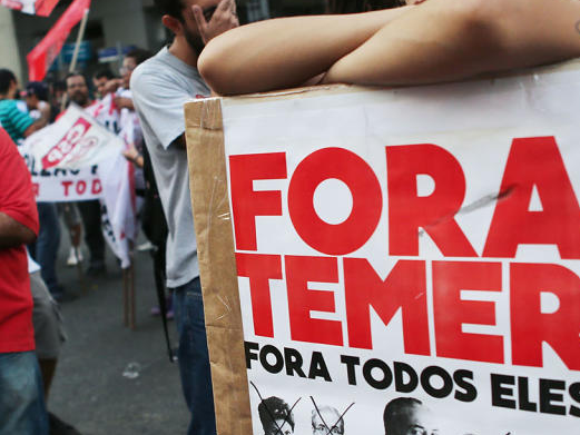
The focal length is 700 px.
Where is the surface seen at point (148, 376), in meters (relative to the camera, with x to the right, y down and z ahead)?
(-0.88, 0.99, 4.31)

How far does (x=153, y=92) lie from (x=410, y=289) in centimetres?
150

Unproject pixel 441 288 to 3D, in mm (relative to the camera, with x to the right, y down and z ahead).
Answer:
(195, 92, 932)

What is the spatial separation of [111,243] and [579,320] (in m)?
4.80

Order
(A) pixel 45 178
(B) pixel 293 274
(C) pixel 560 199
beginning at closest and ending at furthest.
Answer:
(C) pixel 560 199 → (B) pixel 293 274 → (A) pixel 45 178

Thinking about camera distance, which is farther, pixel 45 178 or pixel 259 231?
pixel 45 178

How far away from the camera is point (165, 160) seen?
7.46 ft

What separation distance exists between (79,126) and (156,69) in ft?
11.7

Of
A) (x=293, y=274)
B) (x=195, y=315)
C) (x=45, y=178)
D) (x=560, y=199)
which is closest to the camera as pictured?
(x=560, y=199)

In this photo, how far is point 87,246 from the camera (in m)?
7.83

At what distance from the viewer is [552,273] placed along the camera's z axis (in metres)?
0.86

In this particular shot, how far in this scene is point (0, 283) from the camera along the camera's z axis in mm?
2334

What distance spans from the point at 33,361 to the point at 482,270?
1.95m

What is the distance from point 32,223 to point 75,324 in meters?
3.26

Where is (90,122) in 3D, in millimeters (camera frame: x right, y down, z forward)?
(-1648, -783, 5619)

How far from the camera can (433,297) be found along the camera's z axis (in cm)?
94

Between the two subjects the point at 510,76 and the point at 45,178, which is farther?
the point at 45,178

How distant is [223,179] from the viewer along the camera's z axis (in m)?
1.10

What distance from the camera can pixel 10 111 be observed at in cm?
549

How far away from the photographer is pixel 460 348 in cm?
93

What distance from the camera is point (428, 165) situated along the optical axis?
0.92 meters

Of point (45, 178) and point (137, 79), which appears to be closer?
point (137, 79)

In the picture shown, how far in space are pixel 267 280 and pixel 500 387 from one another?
36cm
